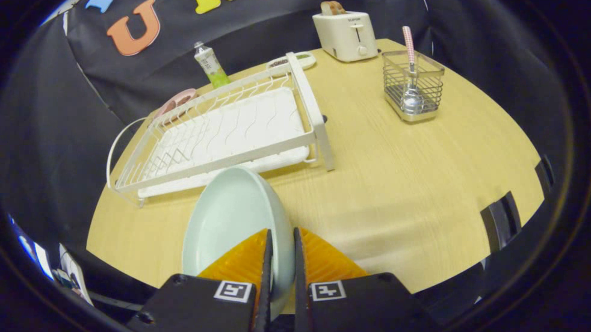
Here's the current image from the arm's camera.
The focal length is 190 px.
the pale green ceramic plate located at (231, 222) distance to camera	22 cm.
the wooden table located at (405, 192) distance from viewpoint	20 cm.
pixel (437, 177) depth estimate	19 cm.
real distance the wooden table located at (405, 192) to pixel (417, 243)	7 cm.
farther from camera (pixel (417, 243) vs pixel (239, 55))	Pixel (239, 55).
